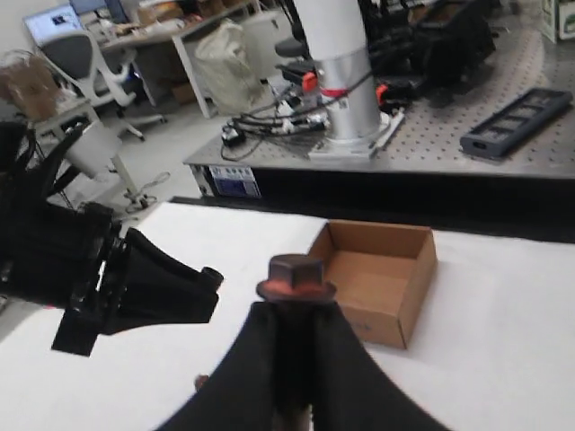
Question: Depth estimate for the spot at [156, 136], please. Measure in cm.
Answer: About 329.3 cm.

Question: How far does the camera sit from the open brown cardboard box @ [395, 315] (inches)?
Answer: The depth is 17.9 in.

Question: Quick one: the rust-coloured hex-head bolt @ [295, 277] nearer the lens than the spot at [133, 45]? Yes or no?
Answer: yes

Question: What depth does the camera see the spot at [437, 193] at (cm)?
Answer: It's about 64.5 cm away.

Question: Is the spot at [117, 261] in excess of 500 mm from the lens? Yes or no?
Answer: no

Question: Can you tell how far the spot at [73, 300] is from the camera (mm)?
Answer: 281 mm, roughly.

